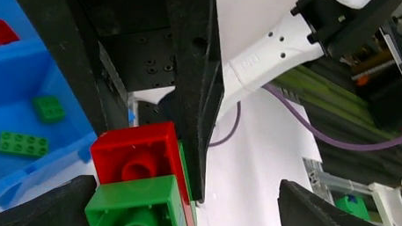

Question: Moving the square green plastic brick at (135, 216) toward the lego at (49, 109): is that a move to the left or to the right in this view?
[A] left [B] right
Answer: [A]

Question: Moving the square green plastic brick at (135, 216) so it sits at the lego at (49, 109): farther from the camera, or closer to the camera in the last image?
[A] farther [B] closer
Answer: [A]

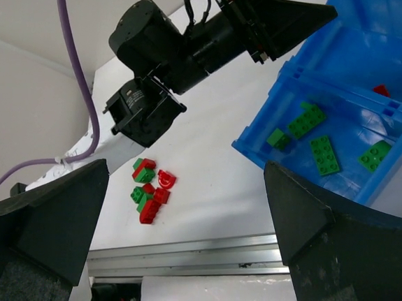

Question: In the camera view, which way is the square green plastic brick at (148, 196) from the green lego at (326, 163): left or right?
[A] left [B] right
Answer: [A]

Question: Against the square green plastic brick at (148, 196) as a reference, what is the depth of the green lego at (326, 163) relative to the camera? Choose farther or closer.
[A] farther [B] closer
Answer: [B]

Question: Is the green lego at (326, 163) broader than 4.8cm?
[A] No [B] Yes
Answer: [A]

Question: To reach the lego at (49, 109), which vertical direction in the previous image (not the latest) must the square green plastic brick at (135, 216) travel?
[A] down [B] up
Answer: [B]

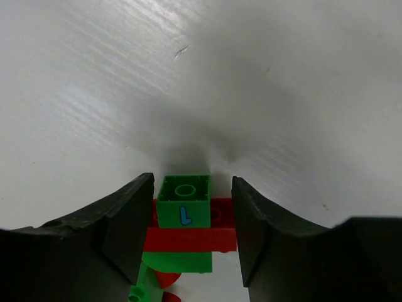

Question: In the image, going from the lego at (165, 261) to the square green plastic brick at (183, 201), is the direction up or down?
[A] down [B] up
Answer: [B]

